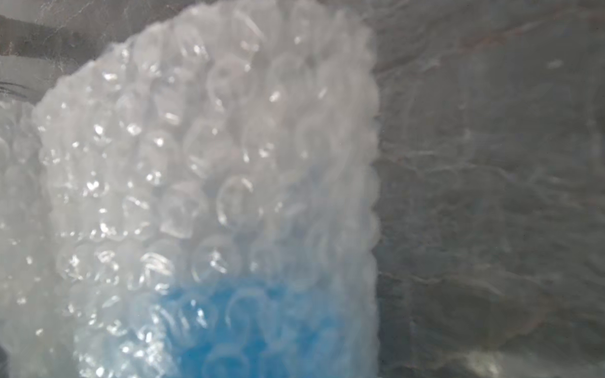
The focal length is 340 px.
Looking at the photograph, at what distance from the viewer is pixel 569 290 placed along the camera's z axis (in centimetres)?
8.8

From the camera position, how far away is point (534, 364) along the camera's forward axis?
3.63 inches

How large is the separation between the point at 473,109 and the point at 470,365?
0.208ft

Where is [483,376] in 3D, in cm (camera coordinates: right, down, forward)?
(4.8, 4.8, 9.9)

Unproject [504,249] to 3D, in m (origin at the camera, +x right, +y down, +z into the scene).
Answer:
(0.048, 0.014, 0.094)

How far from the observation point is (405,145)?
0.104 m

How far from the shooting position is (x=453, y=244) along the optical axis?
0.100 metres

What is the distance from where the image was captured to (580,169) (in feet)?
0.280

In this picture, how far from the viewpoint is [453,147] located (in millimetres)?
98

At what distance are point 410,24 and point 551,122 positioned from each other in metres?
0.040

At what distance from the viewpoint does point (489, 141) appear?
9.4 cm

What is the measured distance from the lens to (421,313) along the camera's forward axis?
0.106m

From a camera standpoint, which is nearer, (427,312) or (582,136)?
(582,136)

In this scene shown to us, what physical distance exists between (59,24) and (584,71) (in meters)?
0.294

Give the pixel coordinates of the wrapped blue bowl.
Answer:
[235, 344]
